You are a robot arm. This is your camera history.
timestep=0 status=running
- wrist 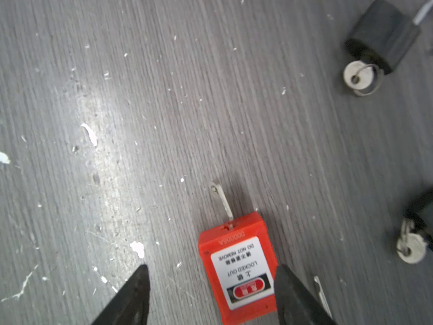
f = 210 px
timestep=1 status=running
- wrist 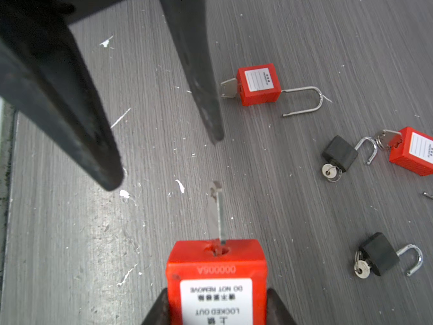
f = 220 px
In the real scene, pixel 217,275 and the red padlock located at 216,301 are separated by 1 cm, point to point.
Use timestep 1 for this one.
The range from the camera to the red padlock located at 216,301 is 8 cm.
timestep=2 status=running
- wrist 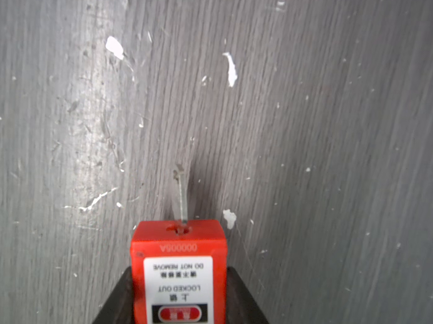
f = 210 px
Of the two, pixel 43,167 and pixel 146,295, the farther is pixel 43,167.
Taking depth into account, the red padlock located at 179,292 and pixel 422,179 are 14 cm apart.
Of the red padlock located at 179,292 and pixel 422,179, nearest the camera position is the red padlock located at 179,292.
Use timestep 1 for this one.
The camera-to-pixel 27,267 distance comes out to 21 cm.
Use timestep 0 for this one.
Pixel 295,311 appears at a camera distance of 7 cm.
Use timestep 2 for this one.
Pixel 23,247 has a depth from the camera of 10 cm.
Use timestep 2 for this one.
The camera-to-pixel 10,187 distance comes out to 10 cm.
